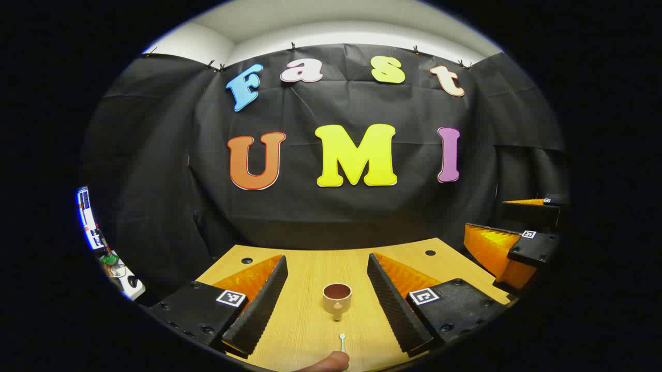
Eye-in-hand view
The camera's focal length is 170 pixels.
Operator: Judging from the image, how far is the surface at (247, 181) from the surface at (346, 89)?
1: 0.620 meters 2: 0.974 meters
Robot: 1: 0.620 meters
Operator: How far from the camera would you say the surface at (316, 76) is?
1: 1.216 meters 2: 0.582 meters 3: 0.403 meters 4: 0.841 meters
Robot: 2: 0.582 meters
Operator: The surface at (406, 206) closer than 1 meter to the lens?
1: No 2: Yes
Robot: 2: Yes
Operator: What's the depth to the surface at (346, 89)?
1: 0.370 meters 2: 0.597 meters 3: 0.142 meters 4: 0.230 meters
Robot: 2: 0.597 meters
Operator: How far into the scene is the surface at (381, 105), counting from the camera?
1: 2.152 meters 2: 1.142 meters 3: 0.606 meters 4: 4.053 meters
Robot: 3: 0.606 meters
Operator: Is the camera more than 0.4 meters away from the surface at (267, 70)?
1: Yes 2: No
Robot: 1: Yes
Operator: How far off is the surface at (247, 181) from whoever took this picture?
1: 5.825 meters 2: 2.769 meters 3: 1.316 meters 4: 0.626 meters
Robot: 4: 0.626 meters
